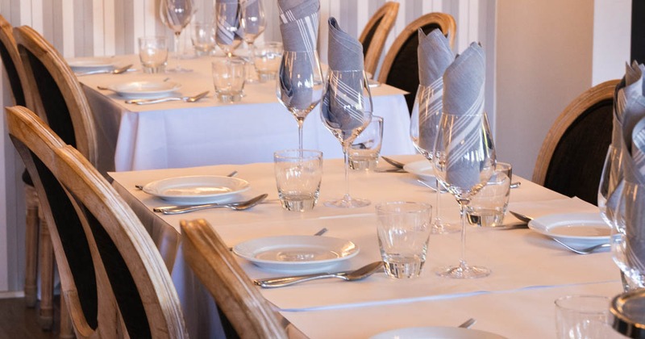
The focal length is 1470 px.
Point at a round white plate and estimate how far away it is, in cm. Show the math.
Pixel: (296, 252)
Edge pixels: (233, 252), (357, 252)
Size in the image = 357 − 233 = 124 px
True size ≈ 17.0 cm
Depth = focal length × true size ÷ size in the image = 1470 × 17.0 ÷ 124 = 201.5 cm
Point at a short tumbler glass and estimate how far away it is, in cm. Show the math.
Pixel: (403, 236)
Edge pixels: (403, 277), (404, 202)
Size in the image = √((404 − 403)² + (277 − 202)²) = 75 px
True size ≈ 9.7 cm
Depth = focal length × true size ÷ size in the image = 1470 × 9.7 ÷ 75 = 190.1 cm
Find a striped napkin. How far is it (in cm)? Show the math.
Pixel: (464, 106)
Edge pixels: (461, 188), (472, 43)
Size in the image = √((472 − 461)² + (188 − 43)²) = 145 px
True size ≈ 18.8 cm
Depth = focal length × true size ÷ size in the image = 1470 × 18.8 ÷ 145 = 190.6 cm
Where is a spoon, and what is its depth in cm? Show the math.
Pixel: (319, 276)
Edge pixels: (256, 284), (382, 268)
Size in the image = √((382 − 256)² + (284 − 268)²) = 127 px
True size ≈ 16.4 cm
Depth = focal length × true size ÷ size in the image = 1470 × 16.4 ÷ 127 = 189.8 cm
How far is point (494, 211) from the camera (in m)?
2.163
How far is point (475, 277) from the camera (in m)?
1.904
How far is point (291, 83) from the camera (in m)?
2.527
